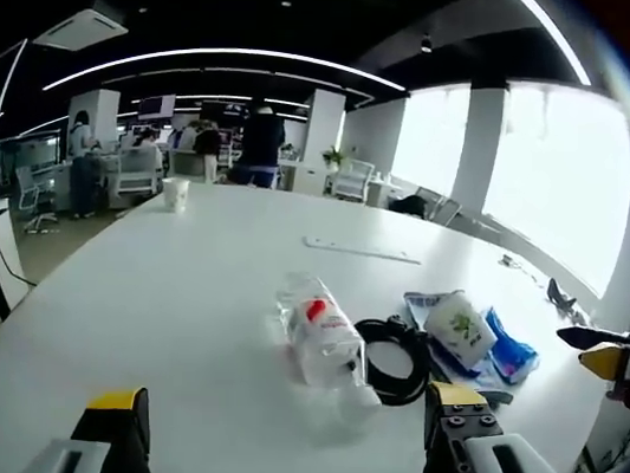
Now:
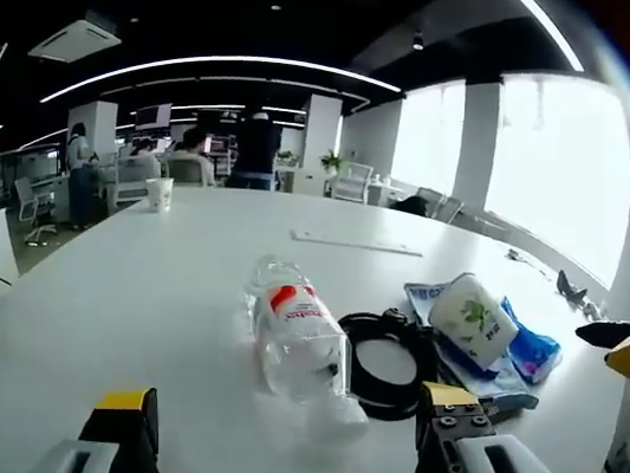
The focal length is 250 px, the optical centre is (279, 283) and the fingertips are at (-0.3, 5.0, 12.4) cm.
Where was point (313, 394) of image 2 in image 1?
[340, 384]
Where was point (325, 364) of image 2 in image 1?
[346, 361]
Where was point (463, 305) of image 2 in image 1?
[453, 317]
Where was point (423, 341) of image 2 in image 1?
[419, 343]
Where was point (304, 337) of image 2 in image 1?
[336, 343]
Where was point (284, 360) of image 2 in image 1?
[319, 359]
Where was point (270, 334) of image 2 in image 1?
[308, 339]
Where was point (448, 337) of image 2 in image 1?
[439, 341]
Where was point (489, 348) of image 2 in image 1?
[472, 352]
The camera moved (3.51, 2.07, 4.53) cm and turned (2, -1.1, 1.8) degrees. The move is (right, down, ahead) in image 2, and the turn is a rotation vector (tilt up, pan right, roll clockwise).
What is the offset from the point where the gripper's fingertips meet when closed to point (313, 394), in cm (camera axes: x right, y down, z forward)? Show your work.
In image 1: (340, 384)
Lens distortion: too large to triangulate
Depth by eye ≈ 14.9 cm
Right of the camera ≈ 2.2 cm
Down from the camera ≈ 7.1 cm
Offset = (right, down, depth) − fingertips = (2.2, 7.1, 14.9) − (-0.3, 5.0, 12.4) = (2.5, 2.1, 2.5) cm
Between the fingers? no
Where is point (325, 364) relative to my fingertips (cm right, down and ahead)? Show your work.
In image 1: (346, 361)
Lens distortion: too large to triangulate
Depth by eye ≈ 14.9 cm
Right of the camera ≈ 2.9 cm
Down from the camera ≈ 5.1 cm
Offset = (right, down, depth) − fingertips = (2.9, 5.1, 14.9) − (-0.3, 5.0, 12.4) = (3.2, 0.1, 2.5) cm
Between the fingers? no
